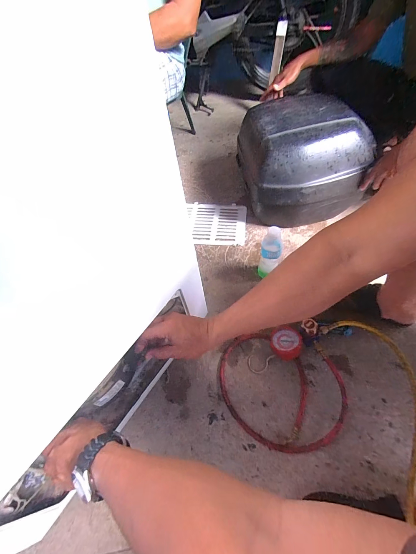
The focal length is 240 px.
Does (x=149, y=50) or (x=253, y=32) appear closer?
(x=149, y=50)

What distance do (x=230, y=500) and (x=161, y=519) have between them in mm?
59

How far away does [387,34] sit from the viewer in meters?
0.702

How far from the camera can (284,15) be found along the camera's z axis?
1.063 metres

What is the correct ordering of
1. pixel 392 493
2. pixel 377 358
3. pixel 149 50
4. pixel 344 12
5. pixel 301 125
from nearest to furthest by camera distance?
1. pixel 392 493
2. pixel 377 358
3. pixel 301 125
4. pixel 149 50
5. pixel 344 12

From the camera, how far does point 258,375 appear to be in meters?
0.595

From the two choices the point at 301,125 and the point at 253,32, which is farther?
the point at 253,32

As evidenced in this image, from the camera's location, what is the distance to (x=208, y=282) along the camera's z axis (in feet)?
2.427

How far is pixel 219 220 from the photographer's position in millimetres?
902

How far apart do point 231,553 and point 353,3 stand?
1783mm

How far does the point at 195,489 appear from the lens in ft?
0.716

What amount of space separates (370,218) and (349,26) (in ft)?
4.872

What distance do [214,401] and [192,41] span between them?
1.489 meters

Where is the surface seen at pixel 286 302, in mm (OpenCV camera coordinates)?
(115, 37, 357)

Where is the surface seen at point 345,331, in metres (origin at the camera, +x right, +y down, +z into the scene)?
(0.343, 0.134, 0.605)

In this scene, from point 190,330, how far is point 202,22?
1.396 metres

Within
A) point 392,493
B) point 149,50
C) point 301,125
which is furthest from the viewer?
point 149,50

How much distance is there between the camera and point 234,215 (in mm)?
905

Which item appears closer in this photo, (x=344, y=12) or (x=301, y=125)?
(x=301, y=125)

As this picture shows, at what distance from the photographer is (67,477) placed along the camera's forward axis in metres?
0.341

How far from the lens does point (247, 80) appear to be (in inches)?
55.69

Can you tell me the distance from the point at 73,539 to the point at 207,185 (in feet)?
3.536

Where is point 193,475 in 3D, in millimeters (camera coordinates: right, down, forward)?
(-14, 189, 236)
